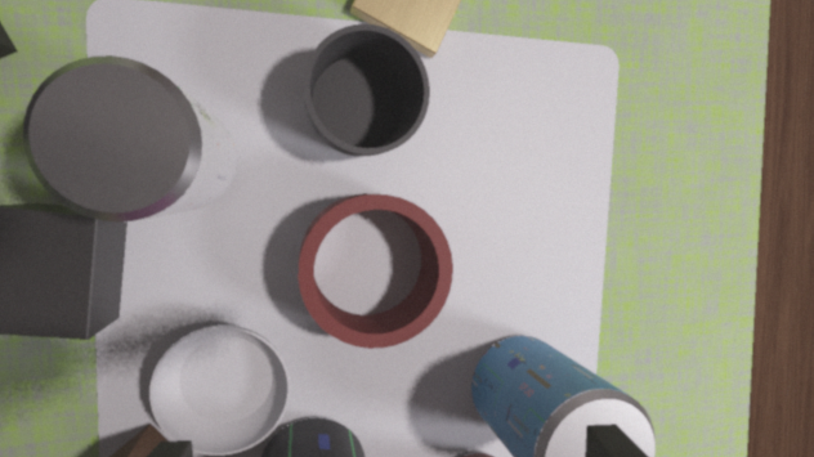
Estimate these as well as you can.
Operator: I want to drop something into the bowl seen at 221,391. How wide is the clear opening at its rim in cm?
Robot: around 8.0 cm
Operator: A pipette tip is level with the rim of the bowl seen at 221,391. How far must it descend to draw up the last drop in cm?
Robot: around 2.0 cm
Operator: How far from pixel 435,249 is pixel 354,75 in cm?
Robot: around 12.6 cm
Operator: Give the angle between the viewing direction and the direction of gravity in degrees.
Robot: around 13 deg
